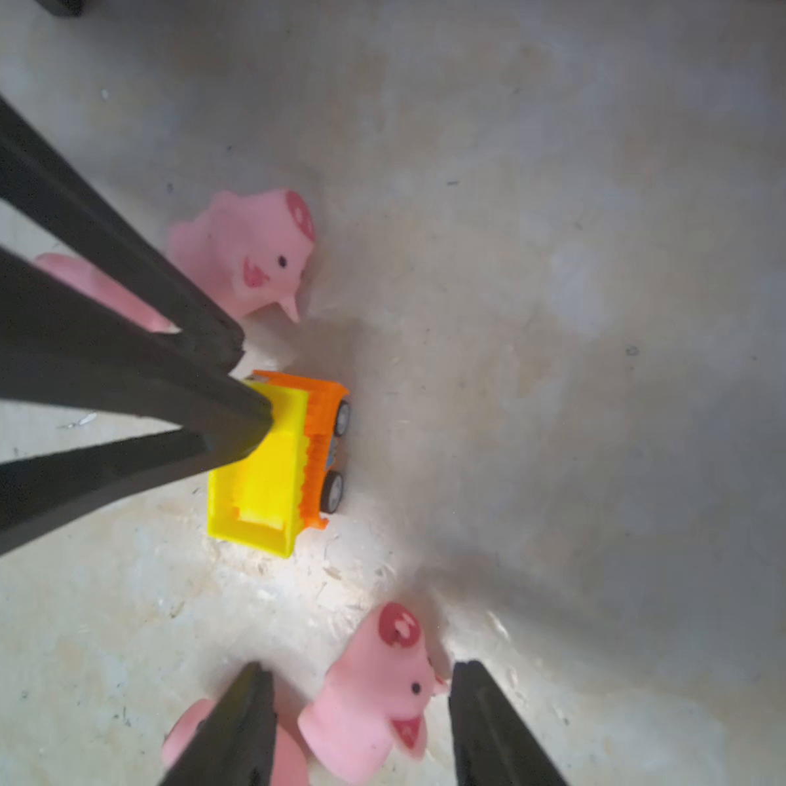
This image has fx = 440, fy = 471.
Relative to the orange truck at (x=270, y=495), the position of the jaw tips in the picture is lower.
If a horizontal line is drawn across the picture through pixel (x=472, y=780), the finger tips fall above it.
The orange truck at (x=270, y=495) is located 4.8 cm from the end effector's fingertips.
